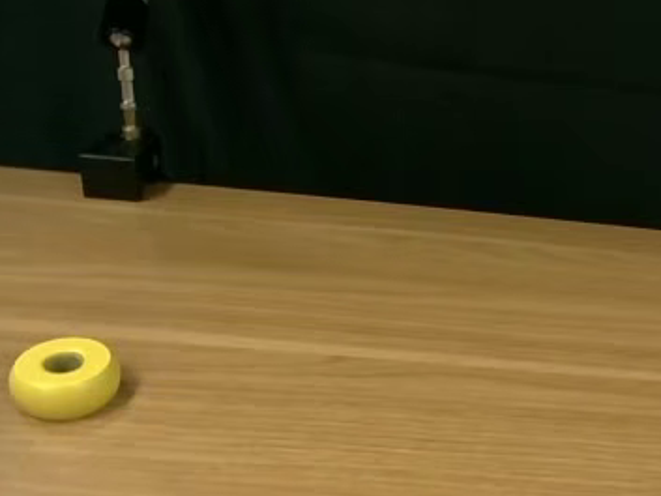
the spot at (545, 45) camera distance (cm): 65.6
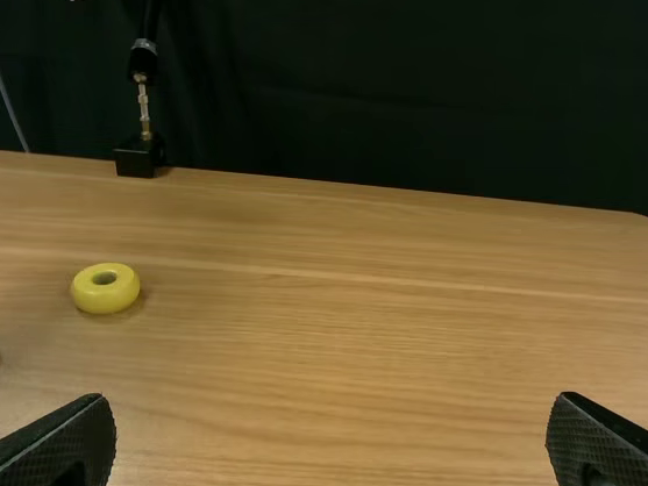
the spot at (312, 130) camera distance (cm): 69.8
